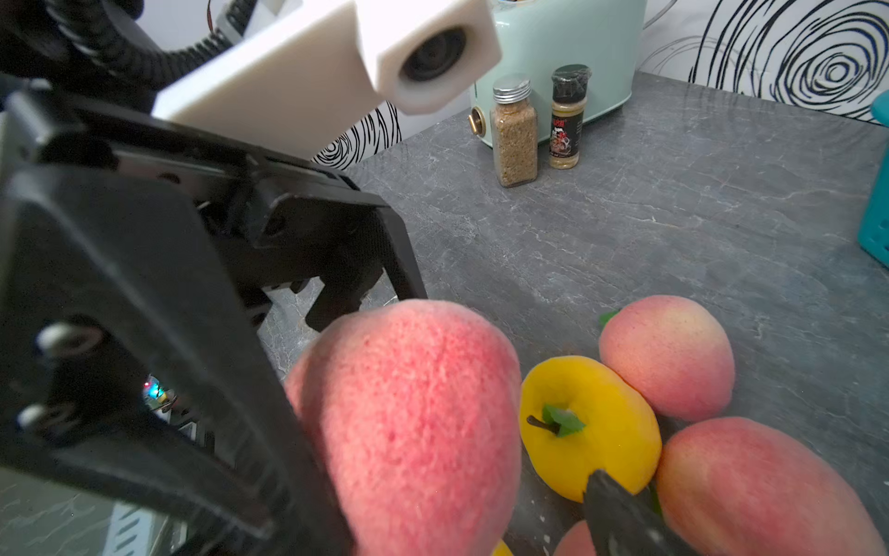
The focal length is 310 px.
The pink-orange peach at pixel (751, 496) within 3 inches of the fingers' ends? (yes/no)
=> No.
